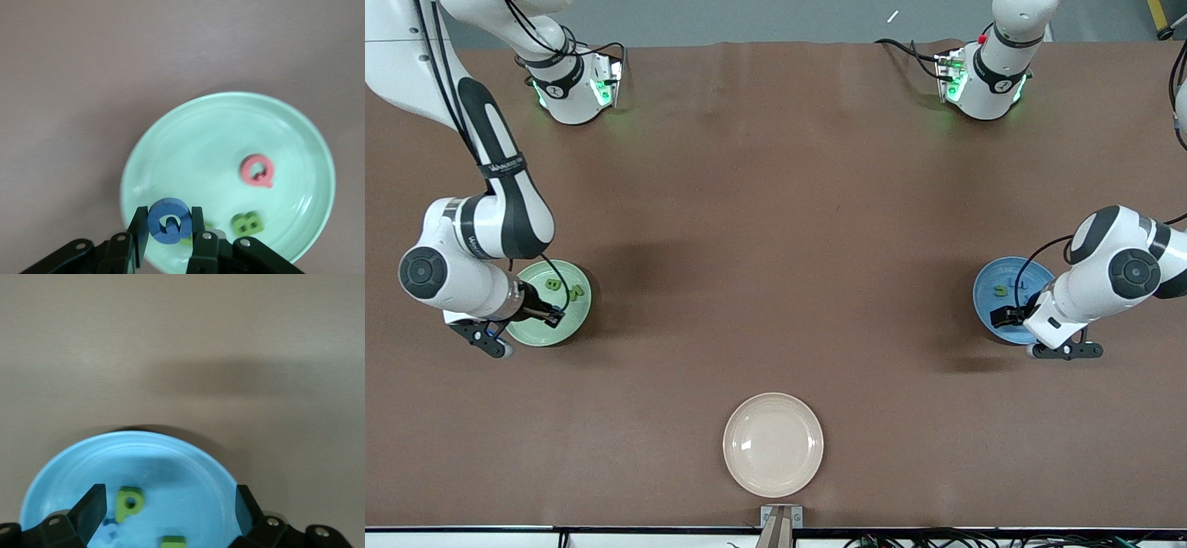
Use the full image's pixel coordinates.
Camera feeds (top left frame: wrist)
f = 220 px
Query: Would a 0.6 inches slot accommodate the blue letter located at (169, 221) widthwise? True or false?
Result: False
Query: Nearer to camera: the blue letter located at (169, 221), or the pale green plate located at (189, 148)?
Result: The blue letter
